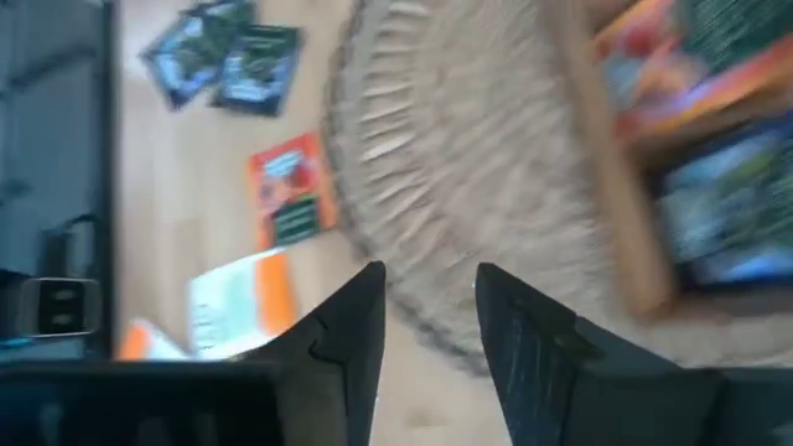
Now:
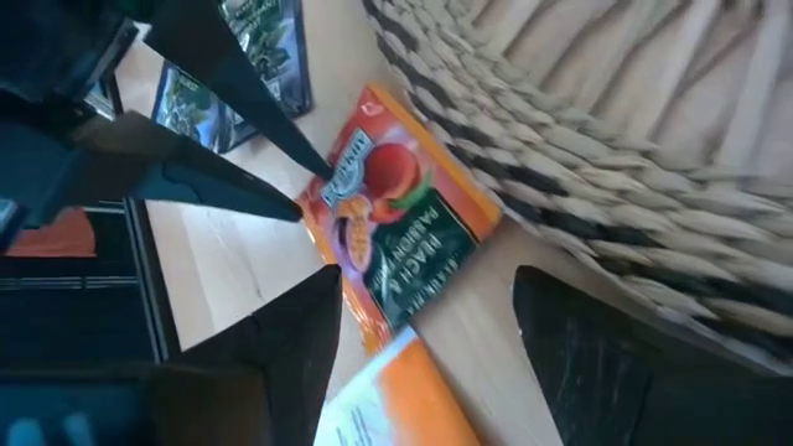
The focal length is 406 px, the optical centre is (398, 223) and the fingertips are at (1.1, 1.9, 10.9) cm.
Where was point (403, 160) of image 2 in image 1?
[311, 178]
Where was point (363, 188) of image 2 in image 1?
[287, 180]
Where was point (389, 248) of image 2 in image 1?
[288, 210]
